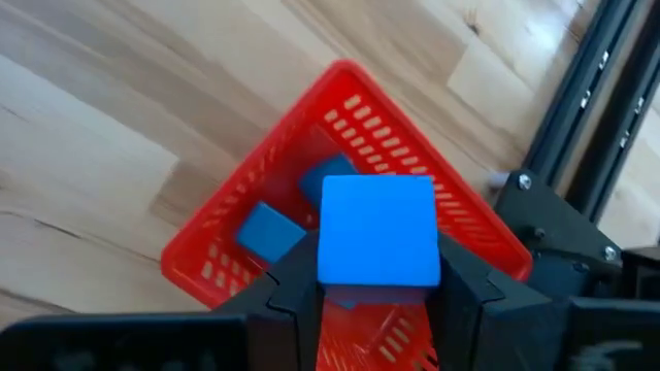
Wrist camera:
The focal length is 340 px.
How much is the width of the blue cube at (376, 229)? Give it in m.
about 0.029 m
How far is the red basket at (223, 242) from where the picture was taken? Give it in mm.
about 179 mm
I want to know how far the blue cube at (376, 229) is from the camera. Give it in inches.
about 3.2 in
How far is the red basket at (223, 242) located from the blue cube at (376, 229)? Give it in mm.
about 122 mm
